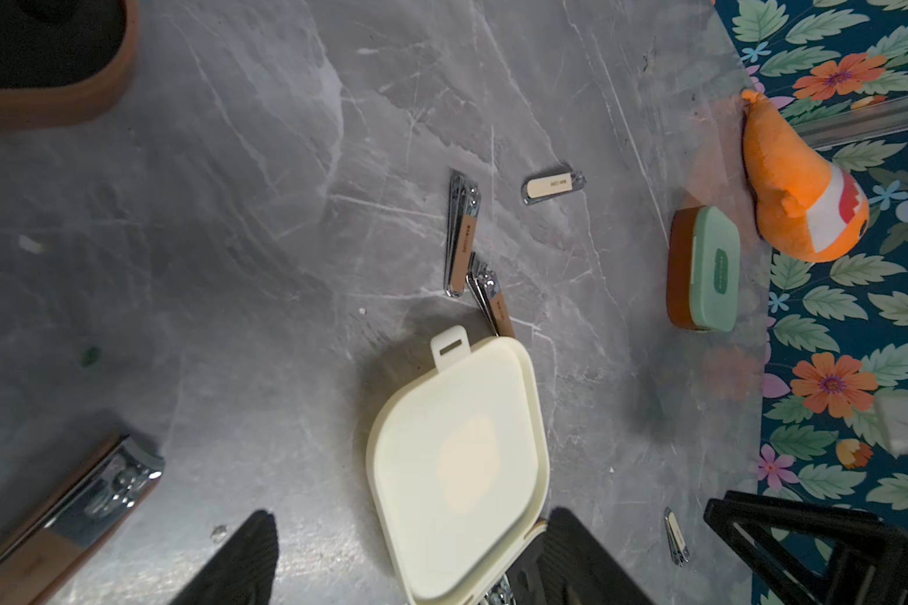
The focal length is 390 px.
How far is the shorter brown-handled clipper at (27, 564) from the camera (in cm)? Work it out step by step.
True size ≈ 1.9 cm
Endpoints: (4, 538), (53, 593)
Size in the image = √((53 − 4)² + (593 − 538)²) = 74 px
Distance from the camera = focal length × true size / size in the image = 390 × 1.9 / 74 = 10.0 cm
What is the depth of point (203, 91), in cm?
13.5
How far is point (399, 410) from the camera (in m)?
0.175
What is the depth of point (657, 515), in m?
0.362
